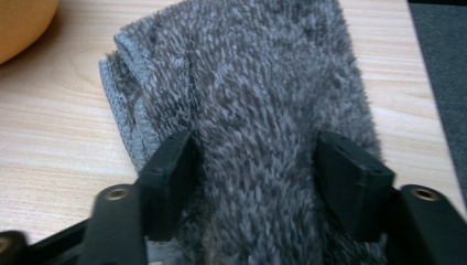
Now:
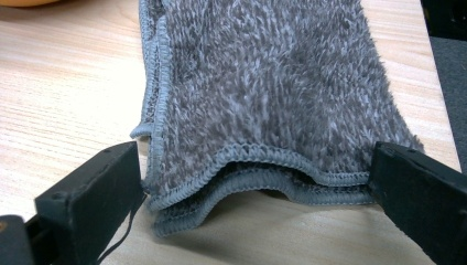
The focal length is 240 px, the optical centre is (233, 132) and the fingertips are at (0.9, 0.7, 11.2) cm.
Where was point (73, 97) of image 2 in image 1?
[35, 205]
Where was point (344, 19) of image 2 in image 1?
[335, 75]
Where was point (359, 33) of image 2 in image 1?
[352, 93]
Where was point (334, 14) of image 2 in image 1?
[325, 71]
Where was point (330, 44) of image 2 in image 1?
[320, 111]
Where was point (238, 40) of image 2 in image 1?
[228, 142]
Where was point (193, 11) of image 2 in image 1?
[174, 94]
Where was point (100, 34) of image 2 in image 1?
[56, 107]
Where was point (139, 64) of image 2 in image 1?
[113, 146]
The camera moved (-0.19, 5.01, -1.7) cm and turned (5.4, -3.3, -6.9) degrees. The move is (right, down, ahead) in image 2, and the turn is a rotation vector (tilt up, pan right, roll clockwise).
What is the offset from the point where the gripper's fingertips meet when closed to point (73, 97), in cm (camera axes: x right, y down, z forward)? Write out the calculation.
In image 1: (35, 205)
Lens distortion: small
Without the rotation = (35, 205) rotated by (-5.4, 3.3, 6.9) degrees = (44, 203)
Disparity in y = 203 - 97 = 106 px
Pixels from centre = 203 - 132 = 71 px
Depth = (focal length × move down - pixels from centre × move ahead) / disparity = (240 × 5.01 - 71 × (-1.7)) / 106 = (1202.4 - (-120.7)) / 106 = 1323.1 / 106 = 12.5 cm
Right of the camera = (x - centre x) × depth / focal length = (73 - 233) × 12.5 / 240 = -8.3 cm
Down from the camera = (y - centre y) × depth / focal length = (97 - 132) × 12.5 / 240 = -1.8 cm
Offset = (right, down, depth) - fingertips = (-8.3, -1.8, 12.5) - (0.9, 0.7, 11.2) = (-9.2, -2.5, 1.3) cm
Between the fingers? no
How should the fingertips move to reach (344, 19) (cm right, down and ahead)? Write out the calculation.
In image 1: (335, 75)
Lens distortion: small
Without the rotation = (335, 75) rotated by (-5.4, 3.3, 6.9) degrees = (355, 111)
Disparity in y = 111 - 19 = 92 px
Pixels from centre = 111 - 132 = -21 px
Depth = (focal length × move down - pixels from centre × move ahead) / disparity = (240 × 5.01 - (-21) × (-1.7)) / 92 = (1202.4 - 35.7) / 92 = 1166.7 / 92 = 12.7 cm
Right of the camera = (x - centre x) × depth / focal length = (344 - 233) × 12.7 / 240 = 5.9 cm
Down from the camera = (y - centre y) × depth / focal length = (19 - 132) × 12.7 / 240 = -6.0 cm
Offset = (right, down, depth) - fingertips = (5.9, -6.0, 12.7) - (0.9, 0.7, 11.2) = (5.0, -6.7, 1.5) cm
Between the fingers? no
